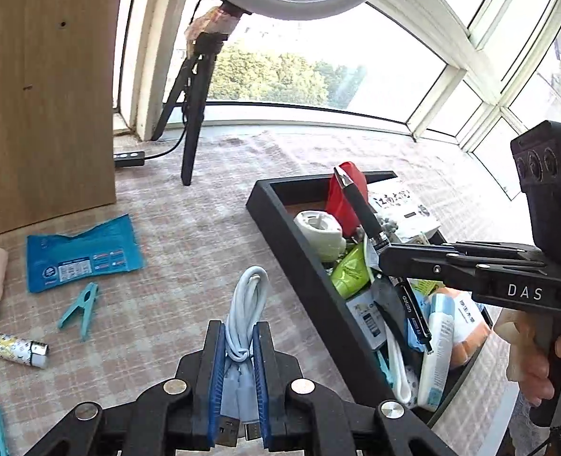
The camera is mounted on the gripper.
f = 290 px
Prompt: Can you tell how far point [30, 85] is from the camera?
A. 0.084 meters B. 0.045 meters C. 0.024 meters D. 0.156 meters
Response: D

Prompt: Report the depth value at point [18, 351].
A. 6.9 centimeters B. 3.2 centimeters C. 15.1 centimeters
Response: C

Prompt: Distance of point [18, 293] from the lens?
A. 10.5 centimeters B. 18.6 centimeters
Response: B

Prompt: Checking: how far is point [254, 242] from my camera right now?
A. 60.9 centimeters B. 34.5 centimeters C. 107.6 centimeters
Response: B

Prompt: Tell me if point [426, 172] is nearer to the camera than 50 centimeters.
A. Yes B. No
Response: B

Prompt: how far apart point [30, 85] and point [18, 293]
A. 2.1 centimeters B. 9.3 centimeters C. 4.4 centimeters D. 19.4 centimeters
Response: D

